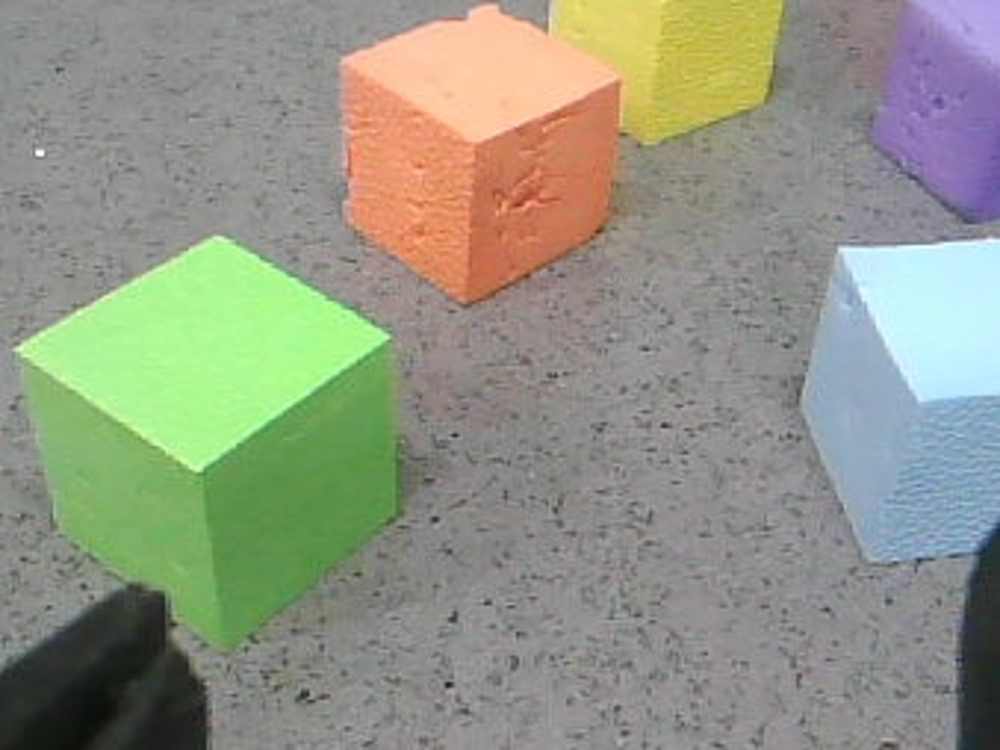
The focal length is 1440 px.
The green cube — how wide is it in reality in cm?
roughly 8.9 cm
